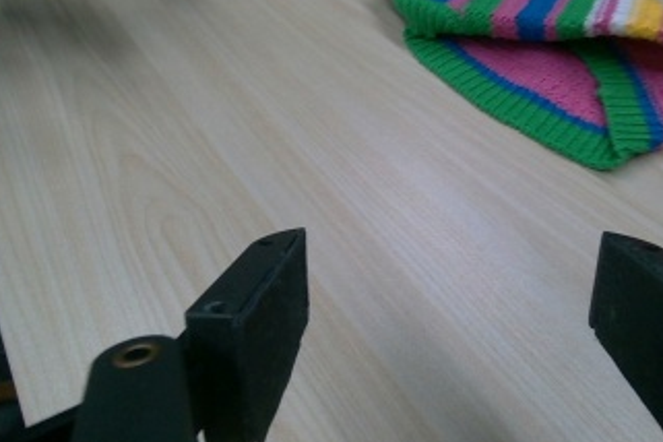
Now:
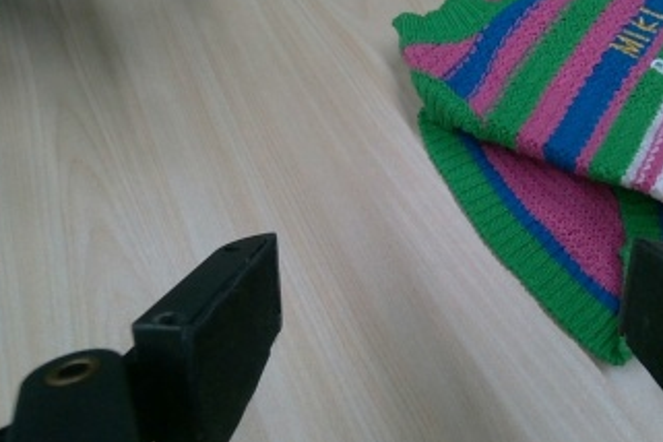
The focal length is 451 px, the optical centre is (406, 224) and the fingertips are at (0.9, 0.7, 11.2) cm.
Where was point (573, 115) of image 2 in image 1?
out of view
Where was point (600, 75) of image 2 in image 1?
out of view
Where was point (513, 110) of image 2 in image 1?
out of view
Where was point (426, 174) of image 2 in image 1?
[419, 74]
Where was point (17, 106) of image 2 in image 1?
[36, 85]
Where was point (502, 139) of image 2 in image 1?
[480, 24]
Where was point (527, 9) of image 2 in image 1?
out of view
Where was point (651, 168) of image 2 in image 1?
[608, 7]
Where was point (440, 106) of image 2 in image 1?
[423, 12]
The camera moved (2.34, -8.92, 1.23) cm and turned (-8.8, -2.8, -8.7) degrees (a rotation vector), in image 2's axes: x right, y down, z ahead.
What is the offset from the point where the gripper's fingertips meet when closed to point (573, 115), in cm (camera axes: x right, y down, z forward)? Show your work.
In image 1: out of view, so can't triangulate
Depth by eye ~ 19.5 cm
Right of the camera = (x - centre x) * depth / focal length = (573 - 406) * 19.5 / 451 = 7.2 cm
Down from the camera = (y - centre y) * depth / focal length = (115 - 224) * 19.5 / 451 = -4.7 cm
From the fingertips = (right, down, depth) - fingertips = (7.2, -4.7, 19.5) - (0.9, 0.7, 11.2) = (6.3, -5.4, 8.3) cm
Between the fingers? no
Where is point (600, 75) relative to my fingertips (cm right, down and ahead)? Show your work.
In image 1: out of view, so can't triangulate
Depth by eye ~ 20.5 cm
Right of the camera ~ 8.9 cm
Down from the camera ~ -6.9 cm
From the fingertips = (right, down, depth) - fingertips = (8.9, -6.9, 20.5) - (0.9, 0.7, 11.2) = (8.0, -7.6, 9.3) cm
Between the fingers? no
